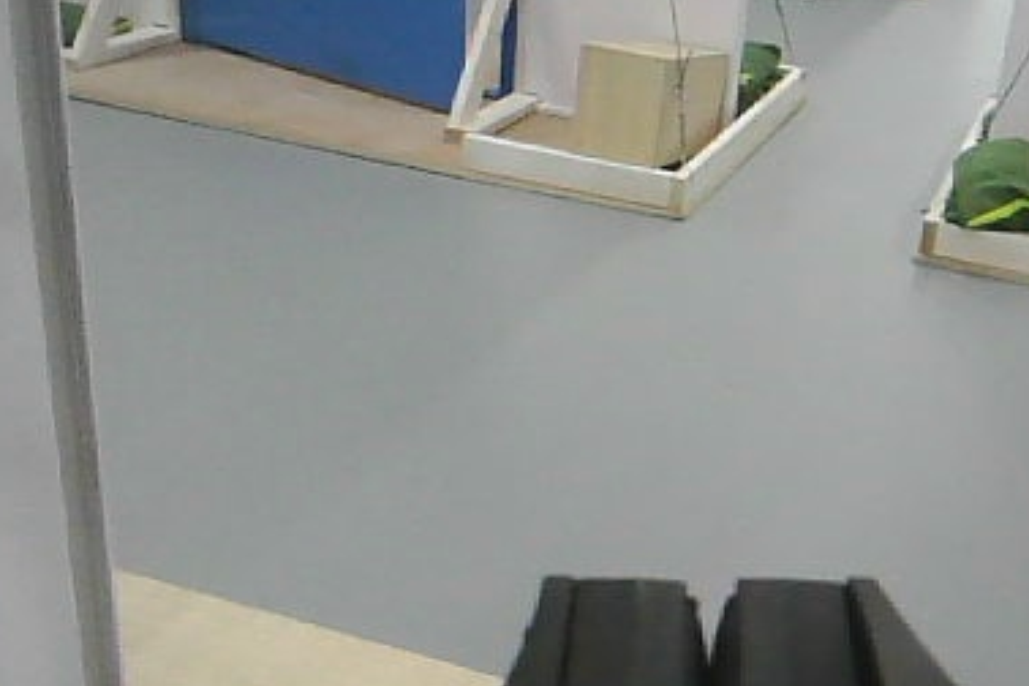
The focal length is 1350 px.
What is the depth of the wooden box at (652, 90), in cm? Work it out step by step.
Physical size ≈ 26.5 cm
Edge pixels: (648, 165), (655, 45)
Size in the image = √((655 − 648)² + (165 − 45)²) = 120 px
Depth = focal length × physical size / size in the image = 1350 × 26.5 / 120 = 298.1 cm
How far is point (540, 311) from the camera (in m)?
2.401
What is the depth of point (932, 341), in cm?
245.1
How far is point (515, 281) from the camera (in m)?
2.517
